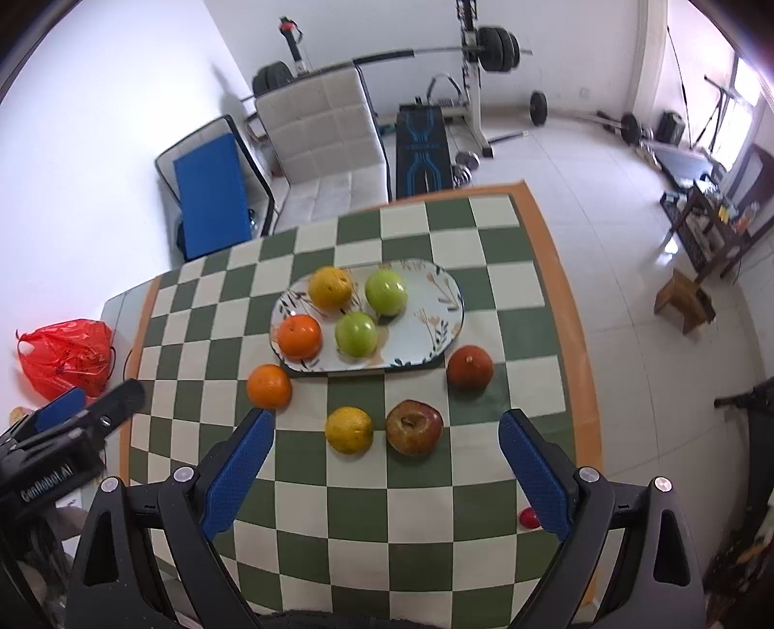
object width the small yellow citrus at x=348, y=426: 5.4 centimetres
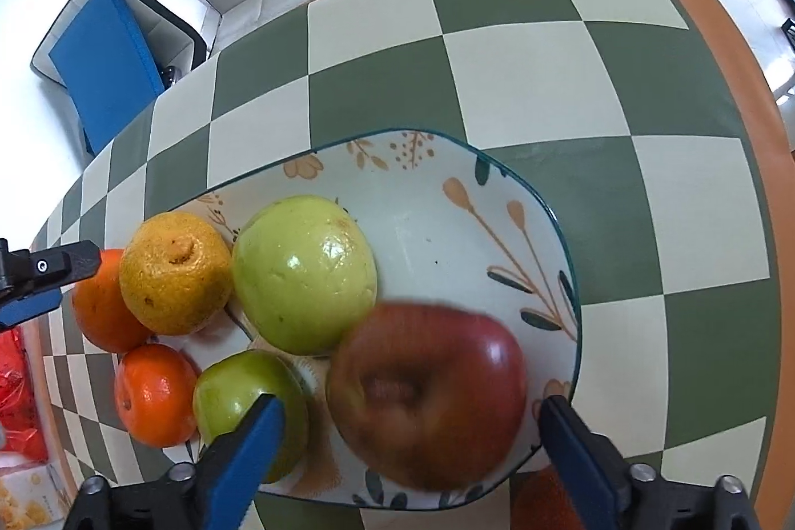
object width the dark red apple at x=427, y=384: 5.7 centimetres
